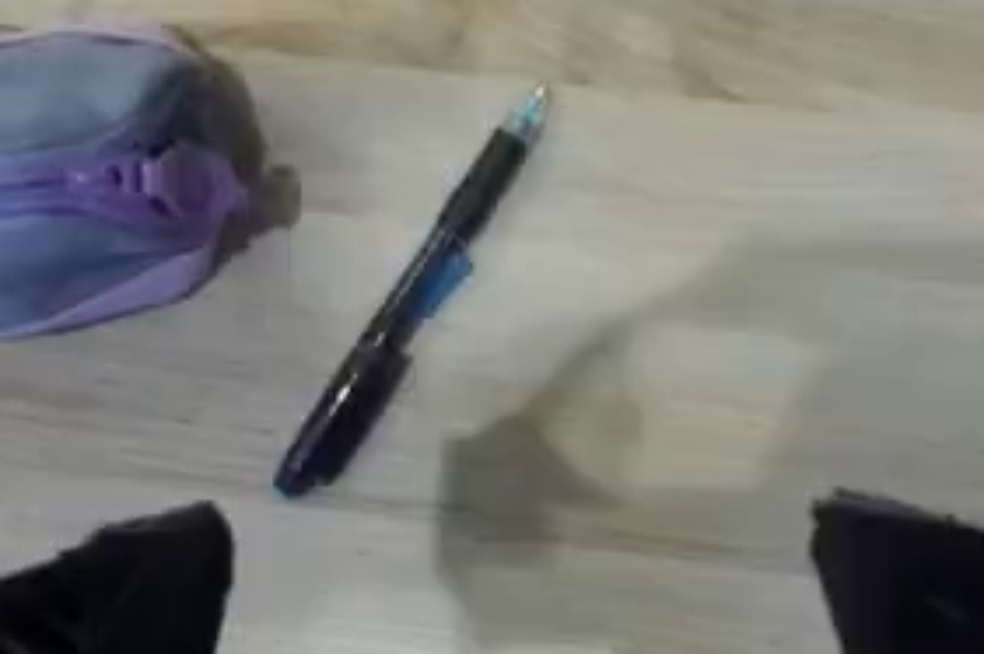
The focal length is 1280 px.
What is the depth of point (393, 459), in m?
0.392
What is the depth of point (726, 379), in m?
0.380
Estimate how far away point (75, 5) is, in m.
0.394
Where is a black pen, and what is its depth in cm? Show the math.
Position in the image: (404, 302)
Edges: (295, 494), (547, 91)
Size in pixels = √((547 − 295)² + (494 − 91)²) = 475 px
Physical size ≈ 14.2 cm
Depth = focal length × physical size ÷ size in pixels = 1280 × 14.2 ÷ 475 = 38.3 cm
